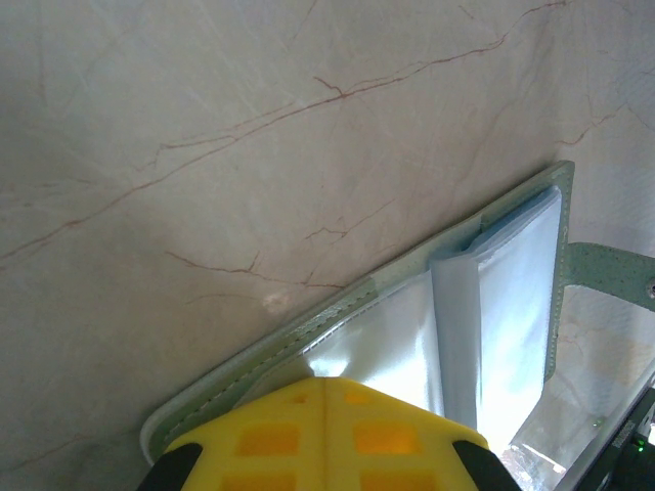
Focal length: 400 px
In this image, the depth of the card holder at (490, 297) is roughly 113 mm.
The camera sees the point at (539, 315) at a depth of 145 mm.
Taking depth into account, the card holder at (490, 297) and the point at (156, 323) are 88 mm apart.
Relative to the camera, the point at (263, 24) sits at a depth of 67 mm.
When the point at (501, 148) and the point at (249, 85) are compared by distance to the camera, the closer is the point at (249, 85).
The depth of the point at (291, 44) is 71 mm.
